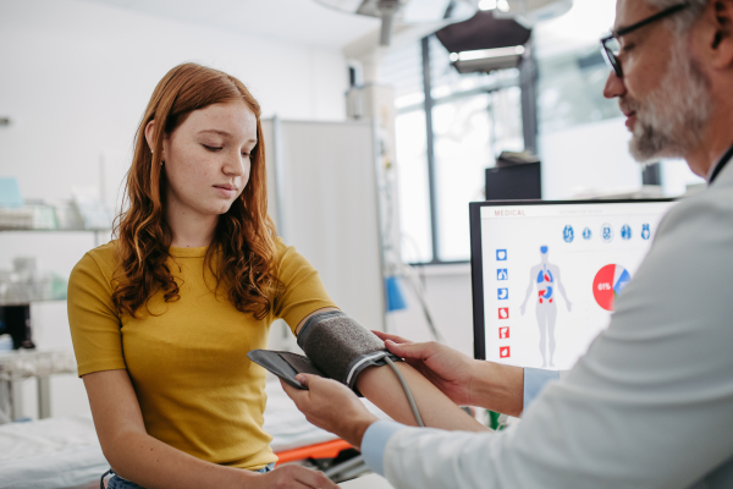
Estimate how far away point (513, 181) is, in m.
1.633
